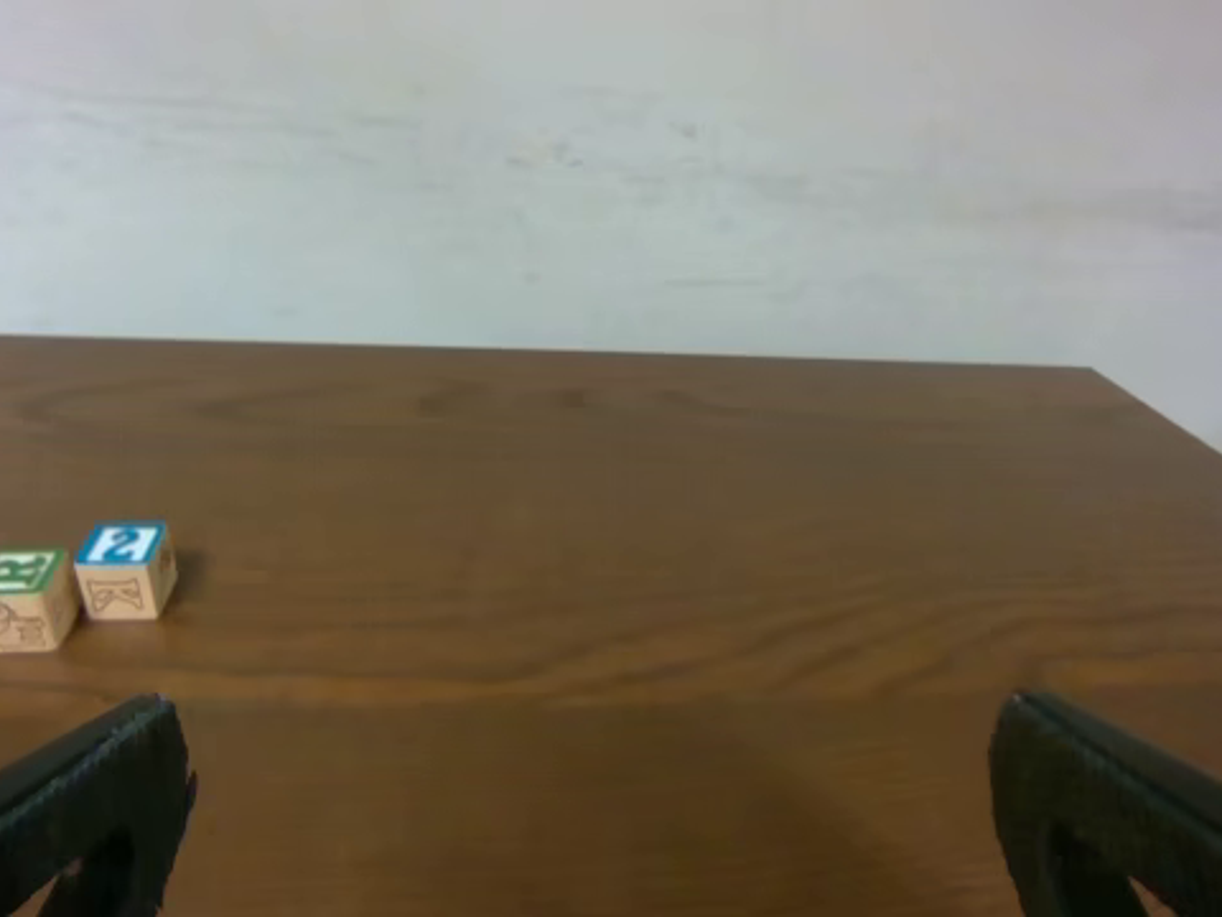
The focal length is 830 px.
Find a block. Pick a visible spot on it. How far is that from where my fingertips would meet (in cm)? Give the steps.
Where the fingertips would meet: pixel (573, 758), depth ≈ 9.5 cm
Block: pixel (19, 599), depth ≈ 31.9 cm
Ahead = object depth - fingertip depth = 31.9 - 9.5 = 22.4 cm
Right of the fingertips ≈ -21.6 cm
Down from the fingertips ≈ 2.2 cm
Distance = √(ahead² + right² + down²) = √(22.4² + (-21.6)² + 2.2²) = 31.2 cm
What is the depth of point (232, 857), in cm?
26.7
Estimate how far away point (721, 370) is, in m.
0.632
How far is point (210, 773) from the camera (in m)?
0.293
